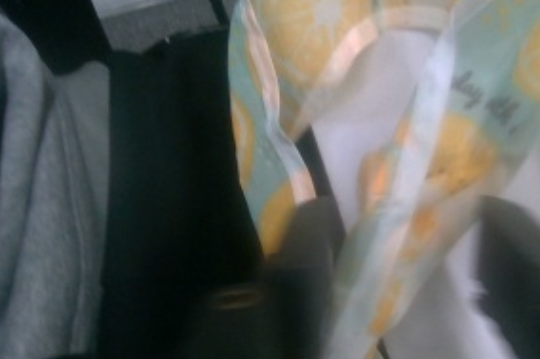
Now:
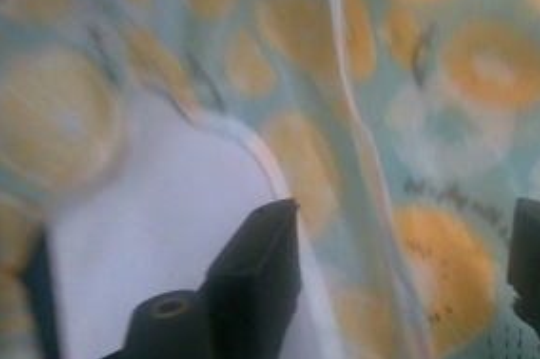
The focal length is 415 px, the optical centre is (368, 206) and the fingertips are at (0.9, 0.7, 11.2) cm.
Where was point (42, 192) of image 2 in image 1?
[299, 90]
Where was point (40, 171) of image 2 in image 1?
[297, 64]
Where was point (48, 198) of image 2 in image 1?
[305, 100]
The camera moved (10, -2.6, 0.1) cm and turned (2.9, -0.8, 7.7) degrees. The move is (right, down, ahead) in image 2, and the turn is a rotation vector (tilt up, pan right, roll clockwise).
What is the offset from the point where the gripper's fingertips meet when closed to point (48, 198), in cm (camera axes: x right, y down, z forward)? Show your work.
Same point in image 1: (305, 100)
Lens distortion: small
Without the rotation = (305, 100) rotated by (-2.9, 0.8, -7.7) degrees = (300, 131)
Disparity in x = 300 - 48 = 252 px
Pixels from centre = 300 - 368 = -68 px
Depth = (focal length * move right - pixels from centre * move ahead) / disparity = (415 * 10 - (-68) * 0.1) / 252 = (4150 - (-6.8)) / 252 = 4156.8 / 252 = 16.5 cm
Right of the camera: about -12.9 cm
Down from the camera: about -0.3 cm
Offset = (right, down, depth) - fingertips = (-12.9, -0.3, 16.5) - (0.9, 0.7, 11.2) = (-13.8, -1.0, 5.3) cm
Between the fingers? no
